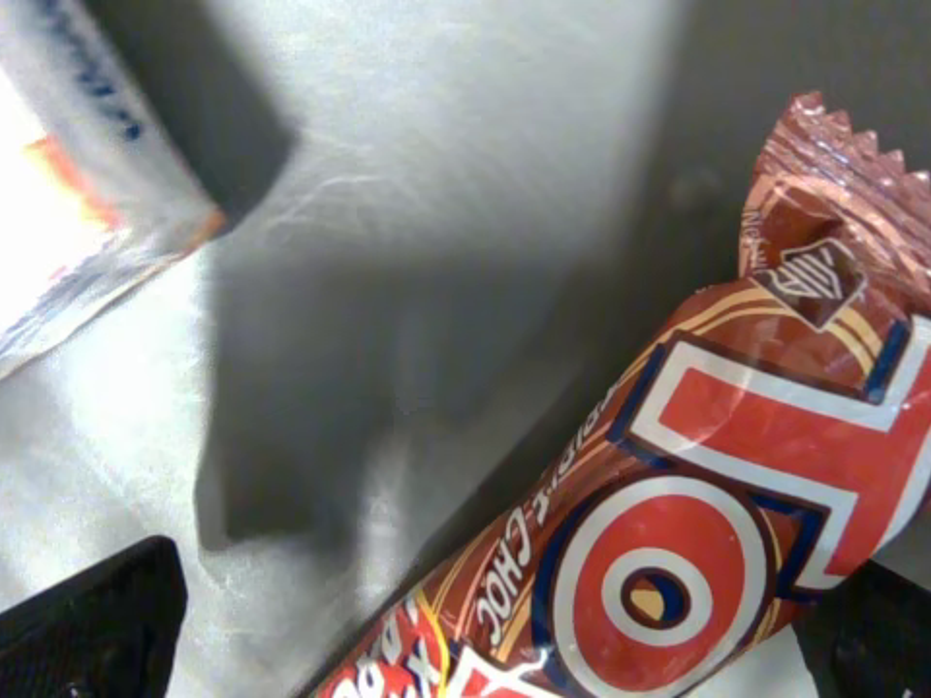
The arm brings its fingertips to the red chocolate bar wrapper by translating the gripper 38 mm right, 39 mm up and 13 mm back.
